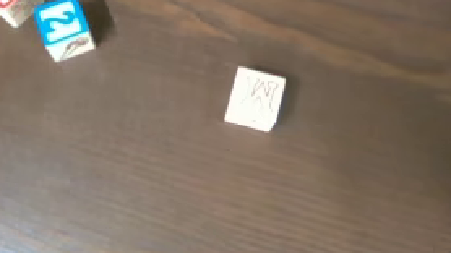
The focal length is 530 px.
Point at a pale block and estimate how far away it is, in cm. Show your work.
Pixel: (255, 104)
Endpoints: (248, 127), (262, 74)
Apparent span = √((262 - 248)² + (127 - 74)²) = 55 px
Physical span ≈ 3.4 cm
Depth = focal length · physical span / apparent span = 530 · 3.4 / 55 = 32.8 cm
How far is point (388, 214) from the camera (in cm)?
33.2
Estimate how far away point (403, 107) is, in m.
0.350
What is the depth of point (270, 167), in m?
0.342
